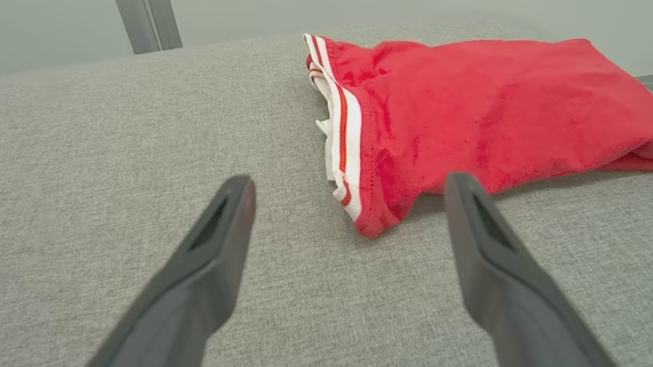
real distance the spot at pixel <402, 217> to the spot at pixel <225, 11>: 23.2 in
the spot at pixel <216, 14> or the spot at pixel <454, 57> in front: the spot at pixel <454, 57>
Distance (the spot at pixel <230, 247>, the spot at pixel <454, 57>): 10.1 in
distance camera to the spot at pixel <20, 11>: 25.7 in
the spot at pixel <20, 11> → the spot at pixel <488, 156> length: 27.7 in
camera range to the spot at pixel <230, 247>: 3.5 in
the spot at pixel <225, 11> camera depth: 28.1 in
